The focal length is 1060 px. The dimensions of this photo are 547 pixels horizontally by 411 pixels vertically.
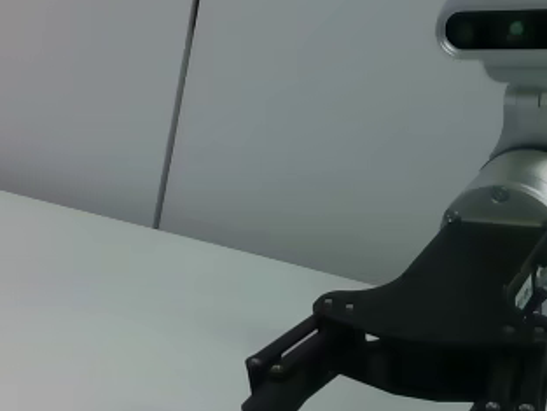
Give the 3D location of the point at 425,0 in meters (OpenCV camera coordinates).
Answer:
(0.111, -0.149, 0.783)

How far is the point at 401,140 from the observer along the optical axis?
0.811m

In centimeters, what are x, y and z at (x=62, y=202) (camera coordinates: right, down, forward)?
(-17.2, -0.3, 86.9)

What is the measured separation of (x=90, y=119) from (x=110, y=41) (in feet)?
0.212

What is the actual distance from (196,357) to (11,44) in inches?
13.98

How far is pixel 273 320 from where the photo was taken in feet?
2.272

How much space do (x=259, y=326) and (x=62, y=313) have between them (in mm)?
126

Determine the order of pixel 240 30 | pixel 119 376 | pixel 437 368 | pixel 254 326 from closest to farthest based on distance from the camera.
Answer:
pixel 437 368
pixel 119 376
pixel 254 326
pixel 240 30

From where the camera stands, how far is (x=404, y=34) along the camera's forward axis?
79.1 cm

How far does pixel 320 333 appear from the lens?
401 millimetres

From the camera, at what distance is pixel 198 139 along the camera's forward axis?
32.95 inches

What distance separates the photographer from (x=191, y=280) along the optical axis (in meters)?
0.738

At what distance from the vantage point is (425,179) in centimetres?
81.6

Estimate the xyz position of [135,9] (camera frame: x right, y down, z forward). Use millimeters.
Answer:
(-105, -149, 821)

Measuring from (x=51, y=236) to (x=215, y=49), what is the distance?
18.9 centimetres

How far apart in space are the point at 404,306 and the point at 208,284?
0.353m

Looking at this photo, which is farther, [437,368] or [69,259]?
[69,259]

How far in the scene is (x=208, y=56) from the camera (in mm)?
819

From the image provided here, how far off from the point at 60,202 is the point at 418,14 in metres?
0.322

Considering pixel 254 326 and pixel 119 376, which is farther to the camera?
pixel 254 326

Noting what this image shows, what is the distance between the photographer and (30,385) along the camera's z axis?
1.746ft

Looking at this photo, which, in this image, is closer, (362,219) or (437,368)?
(437,368)

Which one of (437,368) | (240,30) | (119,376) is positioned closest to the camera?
(437,368)
